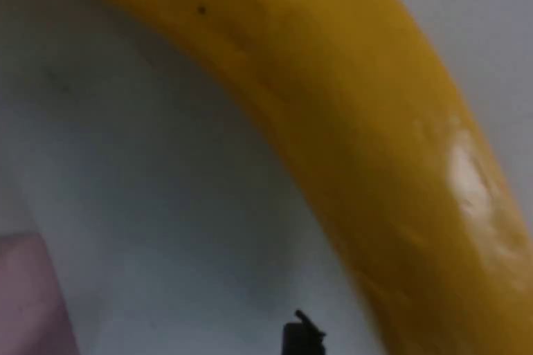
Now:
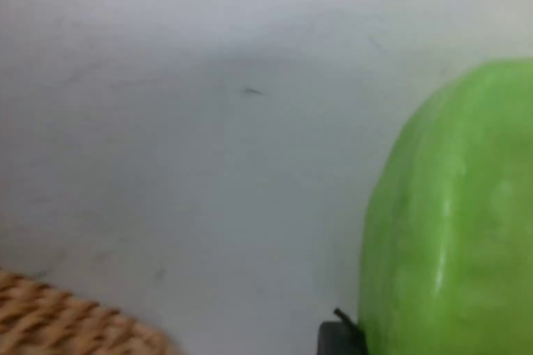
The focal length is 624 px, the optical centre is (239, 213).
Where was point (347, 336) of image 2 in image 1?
on the gripper
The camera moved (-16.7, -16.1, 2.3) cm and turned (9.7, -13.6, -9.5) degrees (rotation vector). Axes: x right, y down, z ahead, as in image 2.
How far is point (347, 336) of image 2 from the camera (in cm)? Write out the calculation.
In image 1: it moves with the camera, so can't triangulate
Estimated depth: about 10.5 cm
